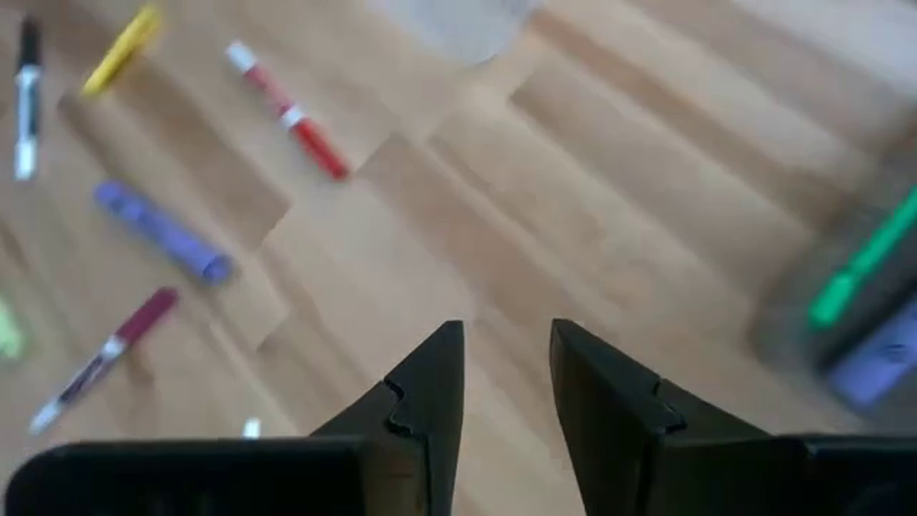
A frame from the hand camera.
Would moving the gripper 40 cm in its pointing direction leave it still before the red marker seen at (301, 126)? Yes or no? no
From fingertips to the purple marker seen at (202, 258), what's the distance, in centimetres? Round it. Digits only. 25
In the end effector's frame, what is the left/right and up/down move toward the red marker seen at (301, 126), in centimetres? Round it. 12 left, 3 up
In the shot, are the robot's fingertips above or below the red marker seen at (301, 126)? below
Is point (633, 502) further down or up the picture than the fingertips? down
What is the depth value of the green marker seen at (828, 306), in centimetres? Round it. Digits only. 20
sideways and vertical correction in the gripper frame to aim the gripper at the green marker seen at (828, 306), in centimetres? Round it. 14 right, 3 down
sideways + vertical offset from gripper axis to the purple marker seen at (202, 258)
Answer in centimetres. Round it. 18 left, 5 down
